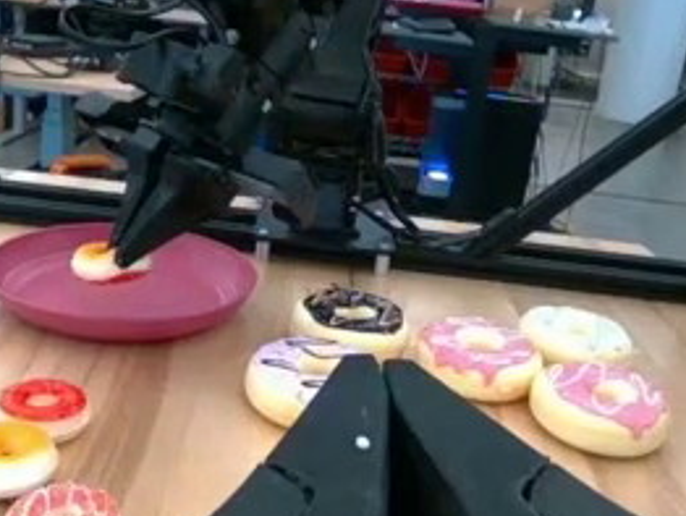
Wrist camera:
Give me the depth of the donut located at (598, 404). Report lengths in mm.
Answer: Maybe 494 millimeters.
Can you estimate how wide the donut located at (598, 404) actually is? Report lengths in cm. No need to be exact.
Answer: Approximately 8 centimeters.
